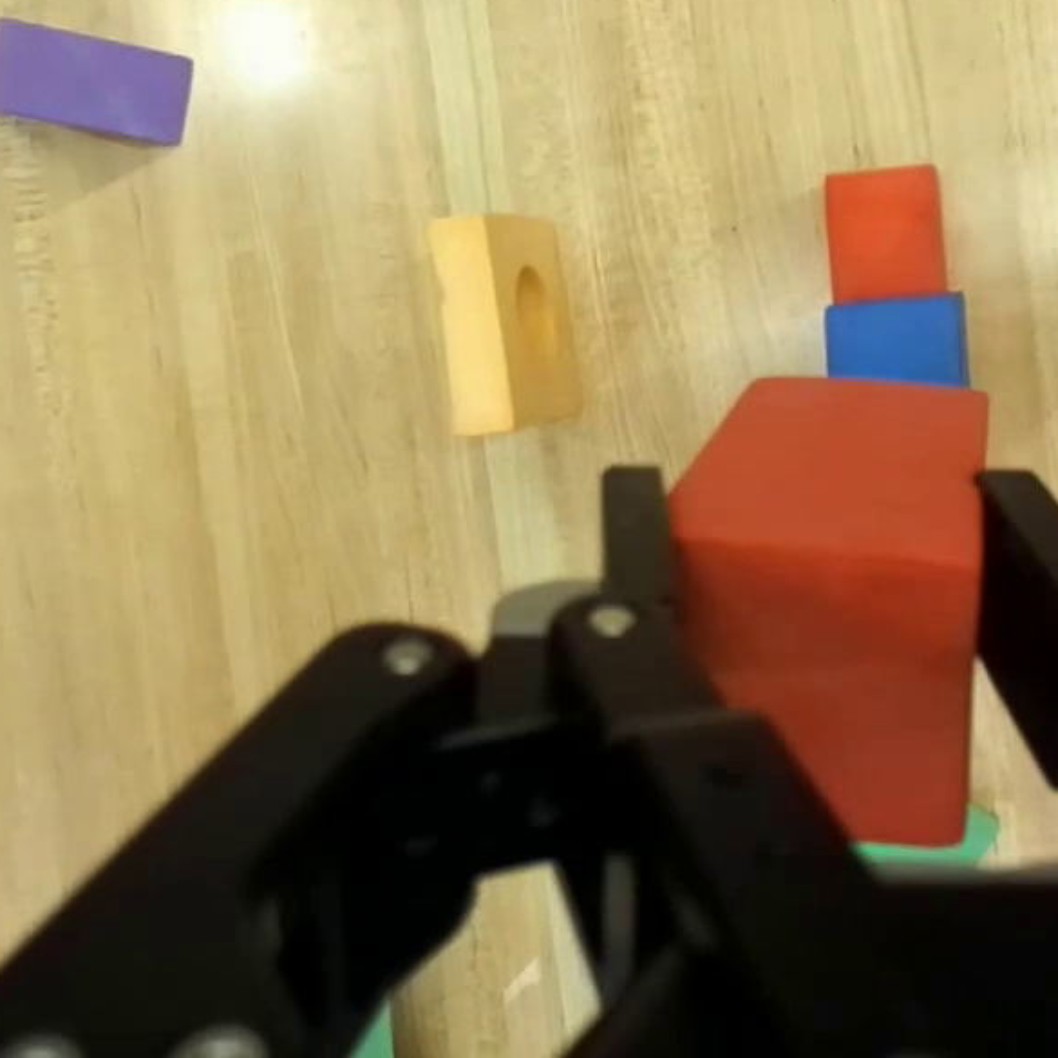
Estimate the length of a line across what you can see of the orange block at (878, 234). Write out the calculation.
Actual span: about 3.7 cm
Endpoints: (826, 240), (941, 228)
Apparent span = sqrt((941 - 826)^2 + (240 - 228)^2) = 116 px
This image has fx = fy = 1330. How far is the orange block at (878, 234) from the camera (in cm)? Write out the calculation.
Distance from the camera = focal length * actual span / apparent span = 1330 * 3.7 / 116 = 42.4 cm
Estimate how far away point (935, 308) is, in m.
0.364
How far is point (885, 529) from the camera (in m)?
0.150
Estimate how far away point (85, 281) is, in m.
0.584
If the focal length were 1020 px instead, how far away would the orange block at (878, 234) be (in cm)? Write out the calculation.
Distance from the camera = focal length * actual span / apparent span = 1020 * 3.7 / 116 = 32.5 cm
